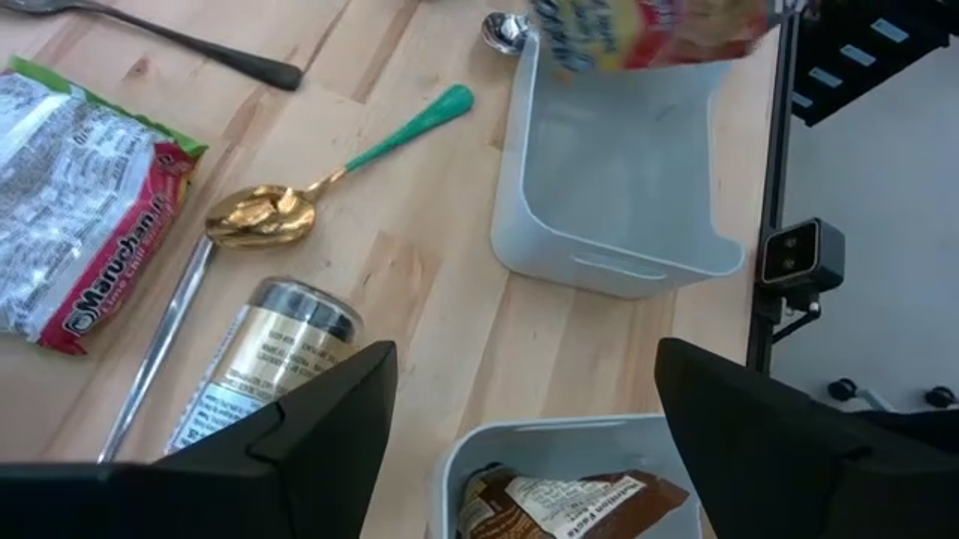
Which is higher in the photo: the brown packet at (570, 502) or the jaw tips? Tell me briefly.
The jaw tips are higher in the photo.

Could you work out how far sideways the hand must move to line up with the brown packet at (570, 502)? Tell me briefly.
25mm right, approximately.

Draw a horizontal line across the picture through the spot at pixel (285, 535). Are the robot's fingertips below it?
No.

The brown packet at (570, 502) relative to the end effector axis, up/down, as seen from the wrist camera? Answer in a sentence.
I'd say 102mm down.

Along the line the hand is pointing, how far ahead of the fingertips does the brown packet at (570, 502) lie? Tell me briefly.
59mm ahead.

